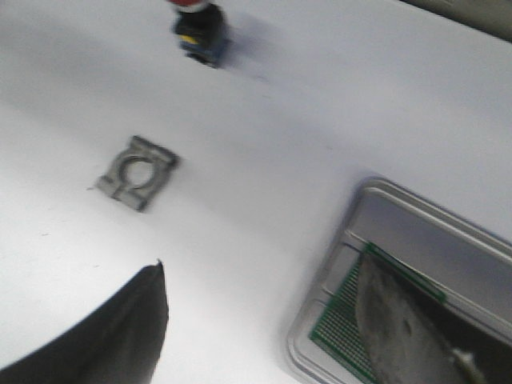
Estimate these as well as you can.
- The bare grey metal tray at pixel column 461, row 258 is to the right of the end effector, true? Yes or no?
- yes
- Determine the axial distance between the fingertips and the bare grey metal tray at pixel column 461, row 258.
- 0.144 m
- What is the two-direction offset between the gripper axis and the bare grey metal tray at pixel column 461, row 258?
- 0.141 m right and 0.075 m down
